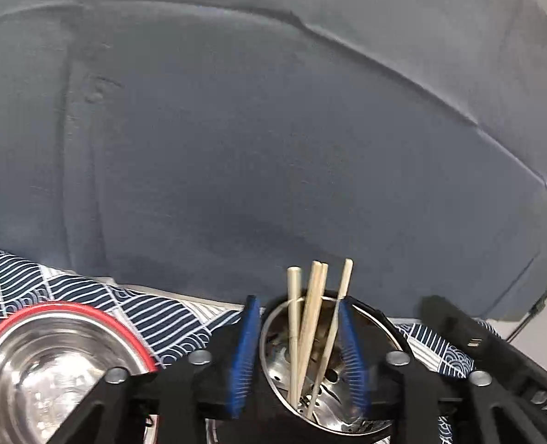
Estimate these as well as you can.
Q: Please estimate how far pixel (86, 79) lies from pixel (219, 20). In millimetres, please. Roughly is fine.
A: About 125 millimeters.
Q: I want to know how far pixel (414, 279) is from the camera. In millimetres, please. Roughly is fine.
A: About 363 millimeters.
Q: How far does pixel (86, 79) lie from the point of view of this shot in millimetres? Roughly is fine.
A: About 186 millimeters.
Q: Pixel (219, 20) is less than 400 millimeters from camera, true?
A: Yes.
